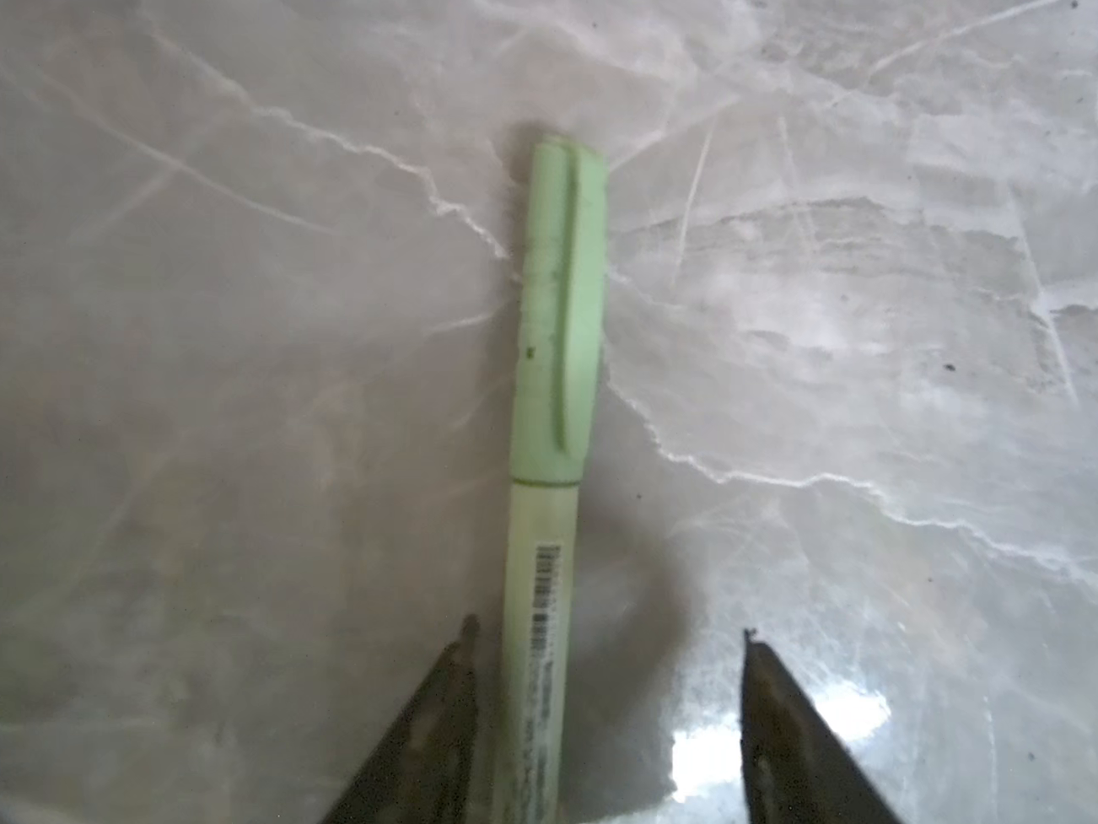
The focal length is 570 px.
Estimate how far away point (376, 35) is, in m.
0.106
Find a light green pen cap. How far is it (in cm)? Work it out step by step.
Pixel: (562, 288)
Edge pixels: (550, 484), (573, 142)
Span in the image = √((573 − 550)² + (484 − 142)²) = 343 px
True span ≈ 6.2 cm
Distance = focal length × true span / span in the image = 570 × 6.2 / 343 = 10.3 cm
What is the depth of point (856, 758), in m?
0.115
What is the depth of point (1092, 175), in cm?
13.9
